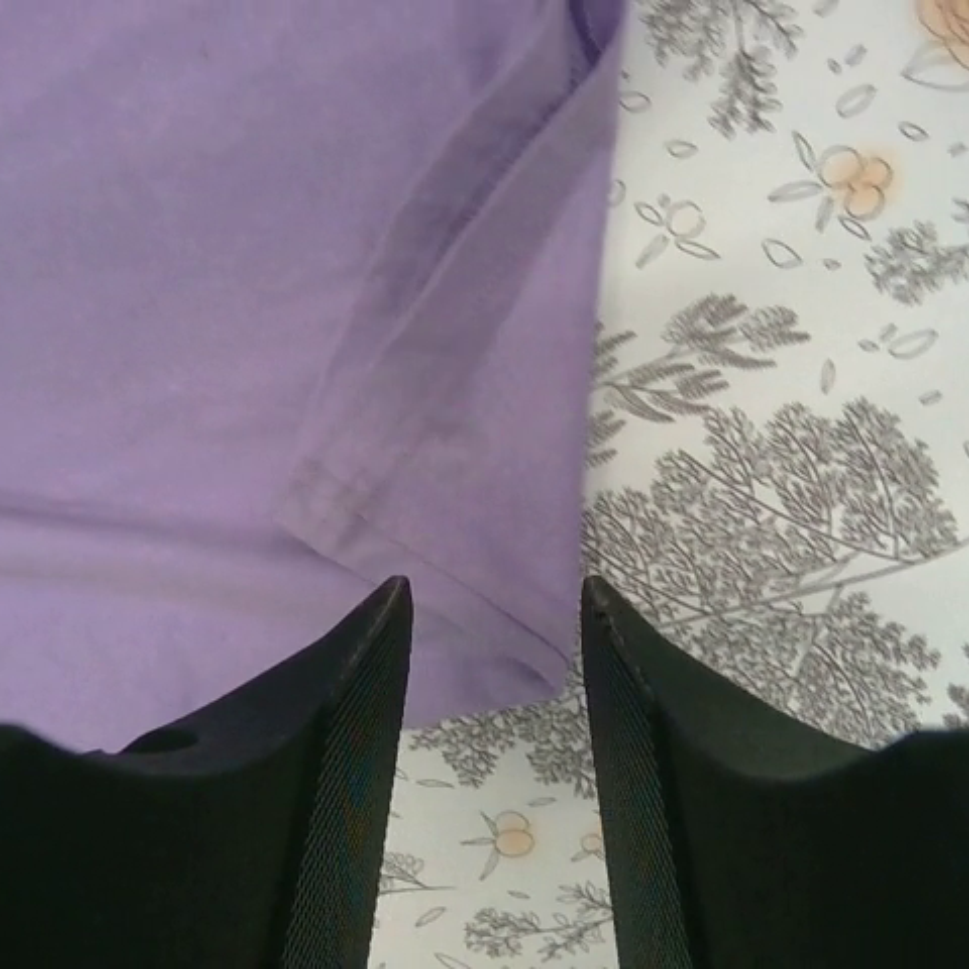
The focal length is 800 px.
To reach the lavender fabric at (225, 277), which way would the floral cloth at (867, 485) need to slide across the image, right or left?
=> left
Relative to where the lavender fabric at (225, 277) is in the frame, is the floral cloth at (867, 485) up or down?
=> down
